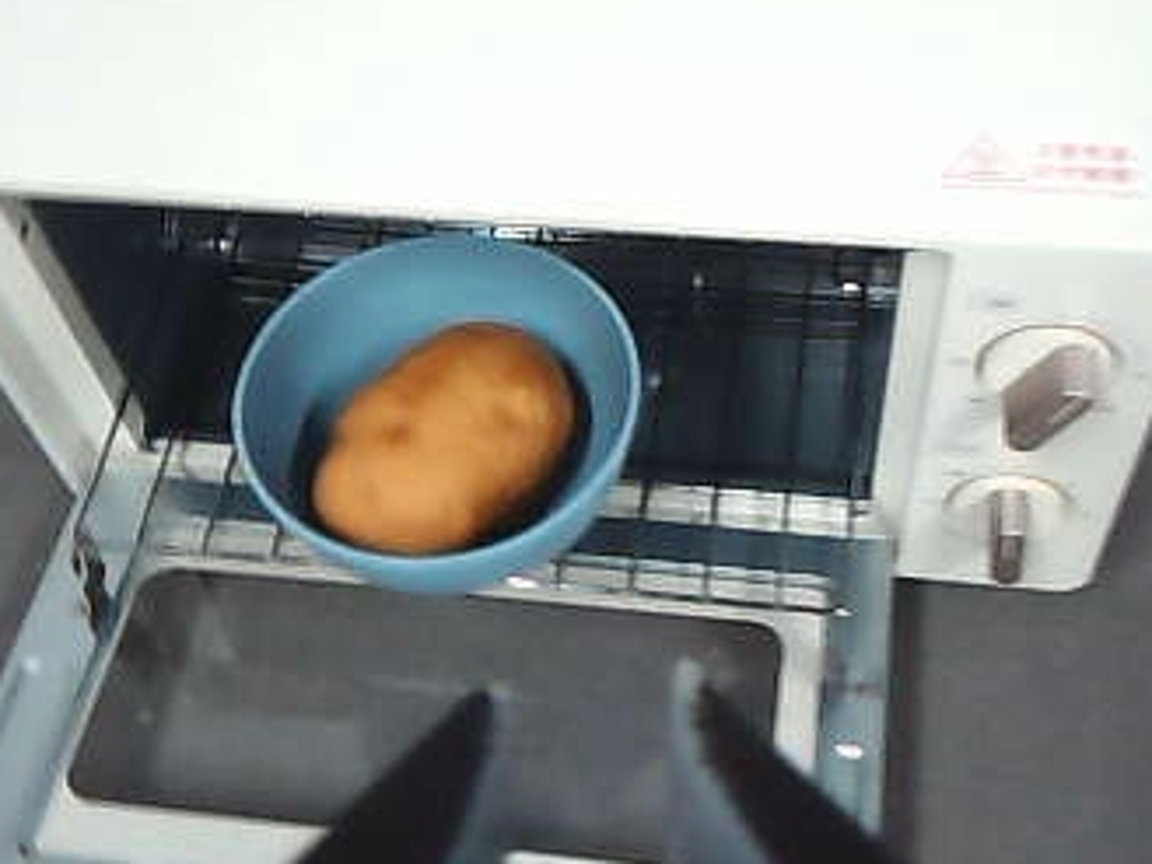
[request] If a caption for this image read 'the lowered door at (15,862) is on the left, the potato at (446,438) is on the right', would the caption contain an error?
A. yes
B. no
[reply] B. no
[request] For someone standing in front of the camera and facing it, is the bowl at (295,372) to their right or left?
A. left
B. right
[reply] B. right
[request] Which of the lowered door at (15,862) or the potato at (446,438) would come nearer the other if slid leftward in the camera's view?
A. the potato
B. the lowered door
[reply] A. the potato
